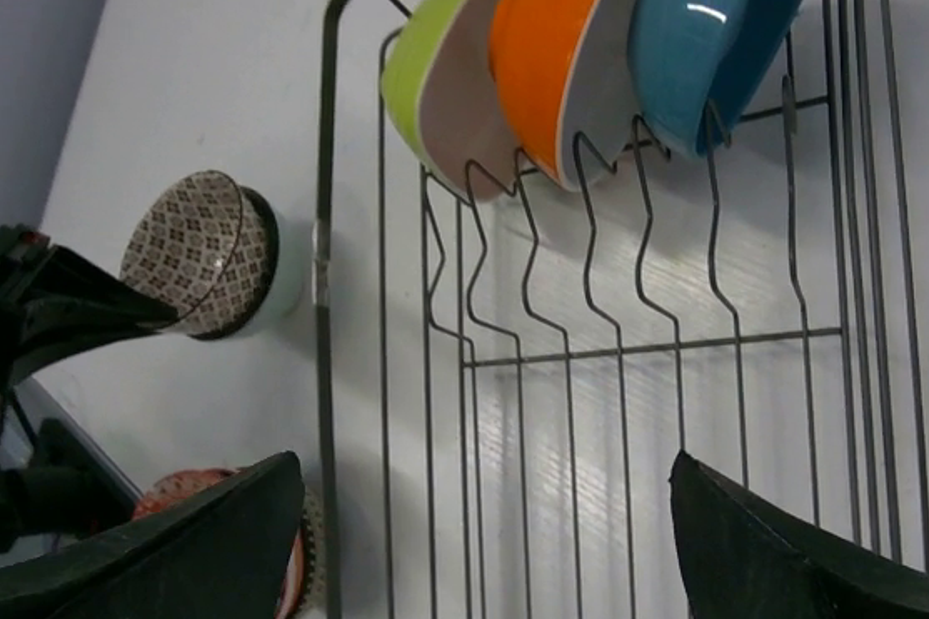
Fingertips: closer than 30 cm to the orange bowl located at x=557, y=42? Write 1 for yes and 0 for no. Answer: 1
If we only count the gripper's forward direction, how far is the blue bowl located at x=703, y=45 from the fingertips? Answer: 15.9 cm
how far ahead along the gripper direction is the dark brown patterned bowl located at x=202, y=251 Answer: 28.2 cm
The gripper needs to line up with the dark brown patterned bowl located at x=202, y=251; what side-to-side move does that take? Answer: left by 20.9 cm
